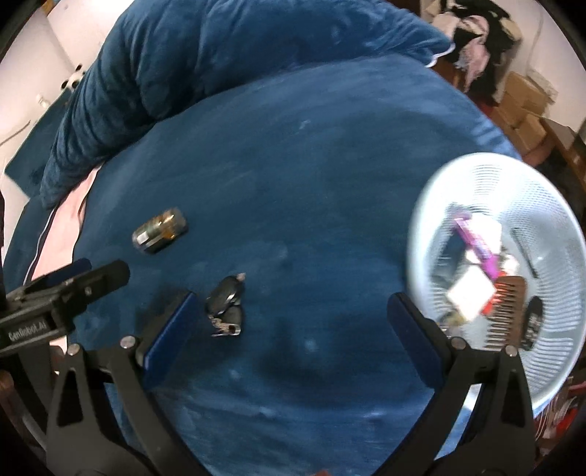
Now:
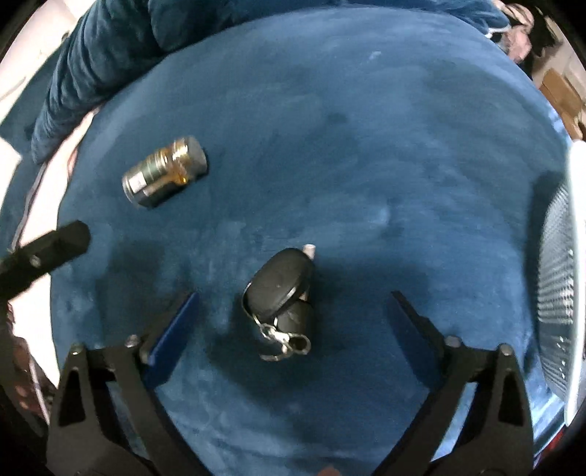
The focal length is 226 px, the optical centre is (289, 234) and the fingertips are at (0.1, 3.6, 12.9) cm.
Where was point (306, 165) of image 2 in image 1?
[243, 223]
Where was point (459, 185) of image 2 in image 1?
[339, 225]
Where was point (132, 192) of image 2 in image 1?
[138, 243]
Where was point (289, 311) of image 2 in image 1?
[229, 311]
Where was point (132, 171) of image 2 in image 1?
[139, 230]
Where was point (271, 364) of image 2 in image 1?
[217, 342]
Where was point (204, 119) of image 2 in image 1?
[183, 190]
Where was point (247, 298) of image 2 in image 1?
[207, 305]
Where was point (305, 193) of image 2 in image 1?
[240, 241]
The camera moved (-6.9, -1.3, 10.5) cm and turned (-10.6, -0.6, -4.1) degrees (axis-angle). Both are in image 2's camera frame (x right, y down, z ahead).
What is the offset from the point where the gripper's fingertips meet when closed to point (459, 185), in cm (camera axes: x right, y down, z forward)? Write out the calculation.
Same point in image 1: (339, 225)
Lens distortion: too large to triangulate
Estimated depth ≈ 14.0 cm
Right of the camera ≈ 13.6 cm
Down from the camera ≈ -3.9 cm
From the fingertips = (right, down, depth) - fingertips = (13.6, -3.9, 14.0) - (0.1, 3.6, 12.9) = (13.5, -7.5, 1.1) cm
Would the fingertips close on that exact spot? no
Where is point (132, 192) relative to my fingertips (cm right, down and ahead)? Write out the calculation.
Same point in image 1: (138, 243)
Lens distortion: too large to triangulate
Estimated depth ≈ 18.0 cm
Right of the camera ≈ -15.5 cm
Down from the camera ≈ -4.1 cm
From the fingertips = (right, down, depth) - fingertips = (-15.5, -4.1, 18.0) - (0.1, 3.6, 12.9) = (-15.6, -7.7, 5.1) cm
Would the fingertips close on that exact spot? no
